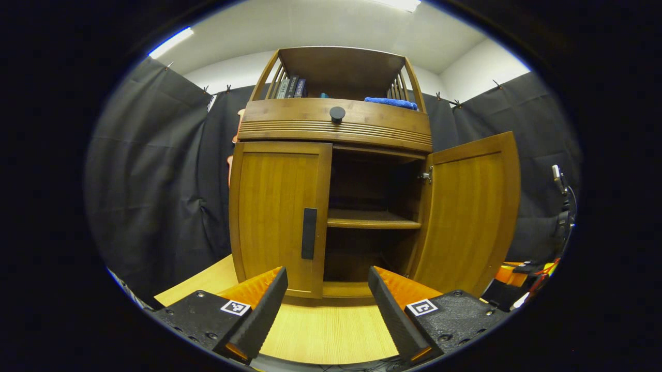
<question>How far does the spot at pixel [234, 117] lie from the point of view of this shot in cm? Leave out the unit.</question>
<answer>94.7</answer>
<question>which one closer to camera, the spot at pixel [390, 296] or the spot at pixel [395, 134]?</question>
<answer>spot at pixel [390, 296]</answer>
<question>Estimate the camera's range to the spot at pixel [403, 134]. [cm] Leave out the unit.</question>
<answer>39.7</answer>
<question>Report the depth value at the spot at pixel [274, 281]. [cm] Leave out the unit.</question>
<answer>11.2</answer>
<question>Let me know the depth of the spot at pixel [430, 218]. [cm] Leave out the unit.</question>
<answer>37.4</answer>
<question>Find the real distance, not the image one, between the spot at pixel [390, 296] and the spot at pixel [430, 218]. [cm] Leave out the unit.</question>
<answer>36.6</answer>
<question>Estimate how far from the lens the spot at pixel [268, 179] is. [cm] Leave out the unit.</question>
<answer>40.2</answer>
